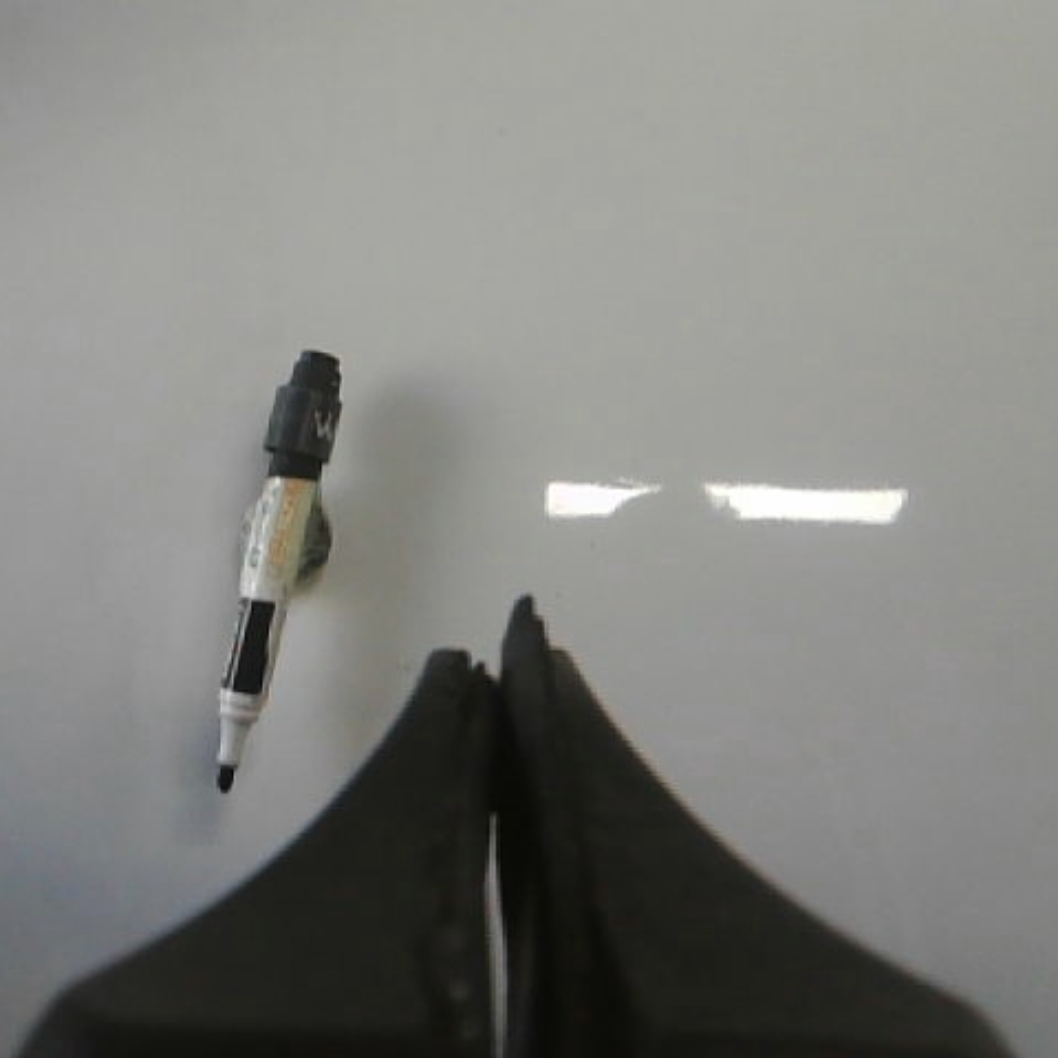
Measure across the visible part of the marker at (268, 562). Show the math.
Actual span ≈ 13.4 cm
Endpoints: (218, 765), (321, 352)
Span in pixels = √((321 − 218)² + (765 − 352)²) = 426 px
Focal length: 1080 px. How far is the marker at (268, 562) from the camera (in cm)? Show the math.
Distance = focal length × actual span / span in pixels = 1080 × 13.4 / 426 = 34.0 cm
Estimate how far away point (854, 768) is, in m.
0.361
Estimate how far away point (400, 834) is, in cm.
8.1
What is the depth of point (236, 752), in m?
0.339
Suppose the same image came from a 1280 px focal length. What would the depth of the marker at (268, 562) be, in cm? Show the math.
Distance = focal length × actual span / span in pixels = 1280 × 13.4 / 426 = 40.3 cm
